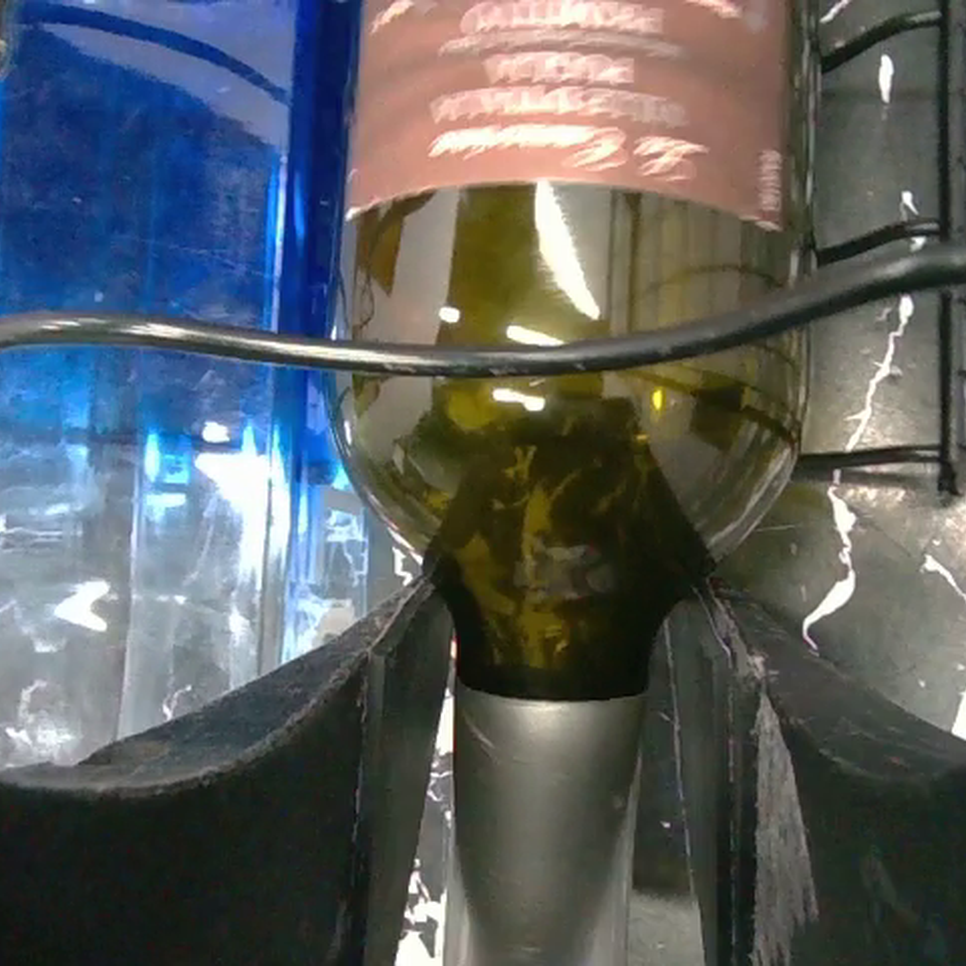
From the tips of the fingers, how far forward along the approach axis is the bottle near (582,149)?
About 1.5 cm along the axis.

Hey, is the label near (582,91) within 3 cm of your fingertips right now? Yes or no?
no

To get my fingers lined up with the bottle near (582,149), which way and how far do I move sideways?
Estimate: 0.5 cm right.

